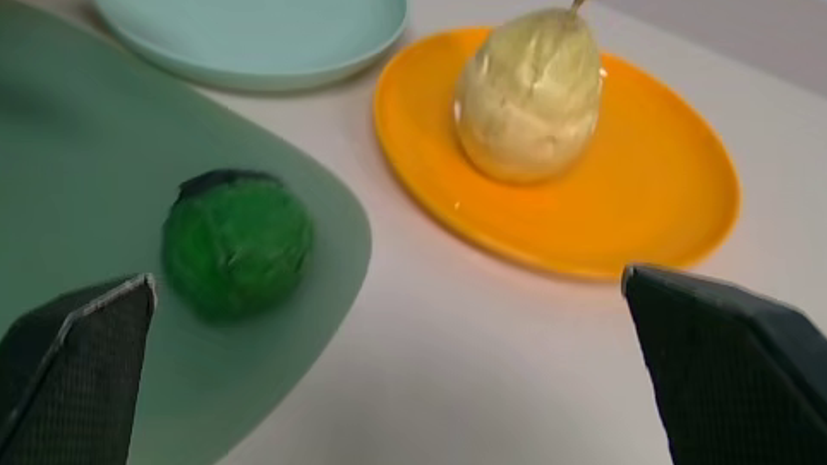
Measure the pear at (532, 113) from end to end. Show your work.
Physical size ≈ 7.7 cm
Endpoints: (515, 20), (545, 178)
Apparent size = √((545 - 515)² + (178 - 20)²) = 161 px
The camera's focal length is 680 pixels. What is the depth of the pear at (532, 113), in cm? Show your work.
Distance from the camera = focal length · physical size / apparent size = 680 · 7.7 / 161 = 32.5 cm
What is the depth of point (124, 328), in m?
0.086
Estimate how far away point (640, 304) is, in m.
0.095
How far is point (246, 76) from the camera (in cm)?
35.9
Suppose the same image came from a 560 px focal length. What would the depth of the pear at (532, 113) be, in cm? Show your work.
Distance from the camera = focal length · physical size / apparent size = 560 · 7.7 / 161 = 26.8 cm
